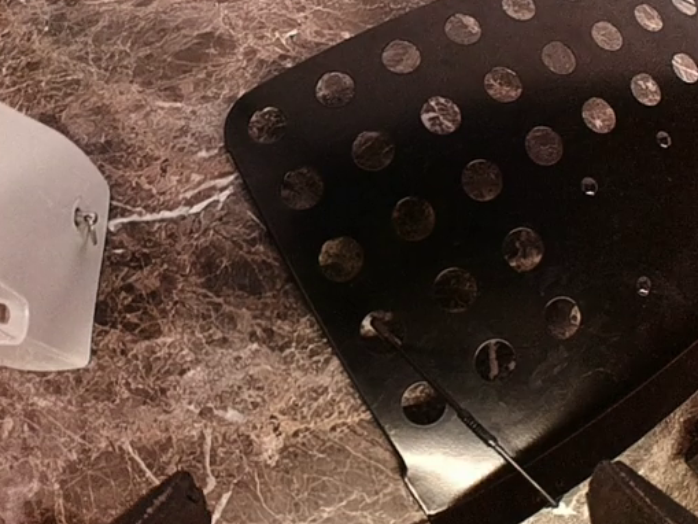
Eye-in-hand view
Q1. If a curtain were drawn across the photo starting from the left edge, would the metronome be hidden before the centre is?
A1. yes

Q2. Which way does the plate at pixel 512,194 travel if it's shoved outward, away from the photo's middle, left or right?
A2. right

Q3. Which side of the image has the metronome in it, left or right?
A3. left

